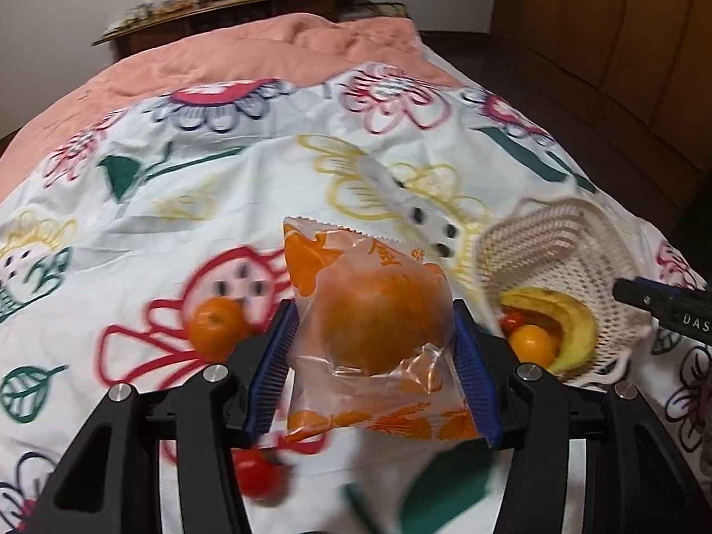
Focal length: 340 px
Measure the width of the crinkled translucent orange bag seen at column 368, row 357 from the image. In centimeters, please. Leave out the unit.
4.9
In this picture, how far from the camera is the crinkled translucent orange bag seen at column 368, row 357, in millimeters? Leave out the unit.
94
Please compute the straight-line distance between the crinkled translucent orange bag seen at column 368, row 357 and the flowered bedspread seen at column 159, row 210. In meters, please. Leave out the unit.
0.247
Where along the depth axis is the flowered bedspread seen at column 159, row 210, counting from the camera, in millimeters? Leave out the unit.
254
